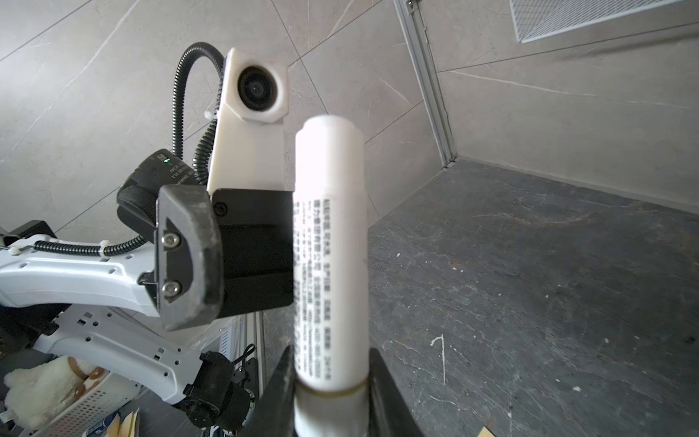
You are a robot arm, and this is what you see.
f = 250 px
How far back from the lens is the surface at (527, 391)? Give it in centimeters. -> 29.8
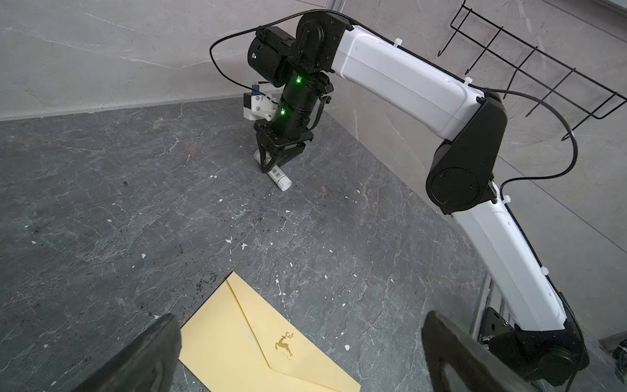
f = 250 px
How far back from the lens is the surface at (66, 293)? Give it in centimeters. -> 26.3
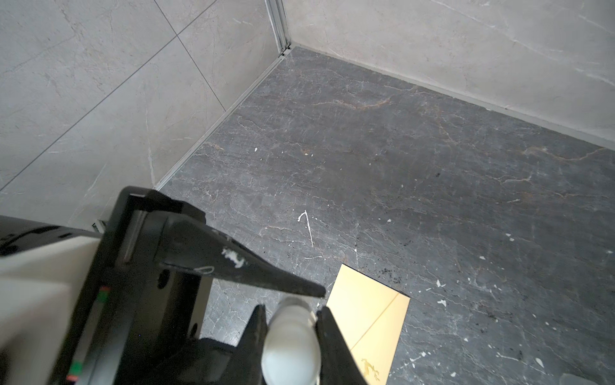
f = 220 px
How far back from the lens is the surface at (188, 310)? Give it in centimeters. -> 12.5
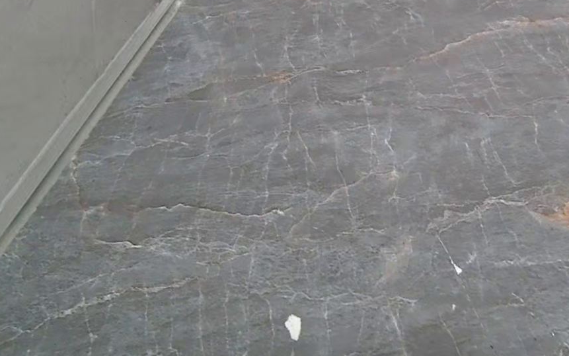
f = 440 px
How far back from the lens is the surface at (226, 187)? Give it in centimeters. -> 24.0
